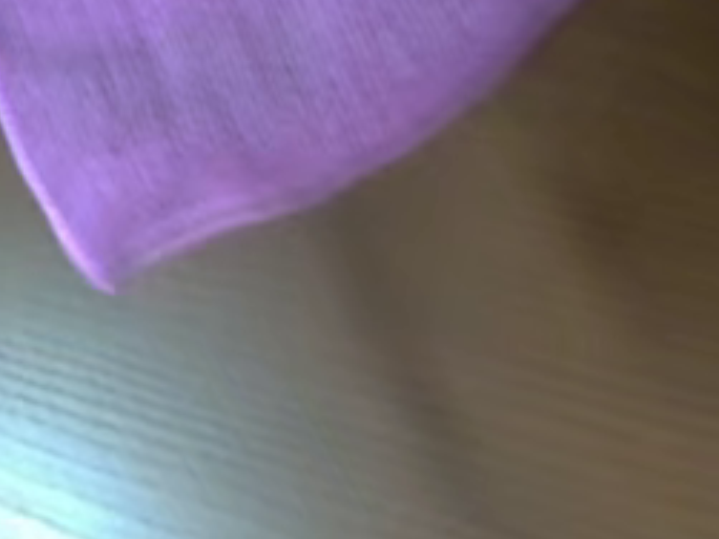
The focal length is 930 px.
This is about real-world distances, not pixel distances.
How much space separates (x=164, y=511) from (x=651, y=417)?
113mm

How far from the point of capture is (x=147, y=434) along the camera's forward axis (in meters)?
0.213

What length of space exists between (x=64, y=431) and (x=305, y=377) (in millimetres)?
59

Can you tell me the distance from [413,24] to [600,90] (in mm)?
43

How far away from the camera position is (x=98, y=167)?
0.670 ft

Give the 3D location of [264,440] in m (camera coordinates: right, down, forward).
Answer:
(-0.022, 0.039, 0.212)

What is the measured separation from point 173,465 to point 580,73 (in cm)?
12.7

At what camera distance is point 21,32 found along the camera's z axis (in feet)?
0.673

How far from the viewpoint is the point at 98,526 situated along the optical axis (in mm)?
215

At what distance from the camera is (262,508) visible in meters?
0.213

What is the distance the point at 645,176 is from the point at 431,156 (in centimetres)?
4.6

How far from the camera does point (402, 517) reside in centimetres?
21.3

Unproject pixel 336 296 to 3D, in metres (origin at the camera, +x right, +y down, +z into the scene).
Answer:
(-0.006, 0.006, 0.210)

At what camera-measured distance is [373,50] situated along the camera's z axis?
19.9 cm

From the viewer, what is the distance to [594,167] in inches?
8.16

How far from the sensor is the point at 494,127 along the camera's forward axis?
207 mm

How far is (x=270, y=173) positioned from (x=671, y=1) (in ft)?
0.305

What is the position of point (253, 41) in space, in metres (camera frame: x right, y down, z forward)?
(-0.024, -0.049, 0.202)
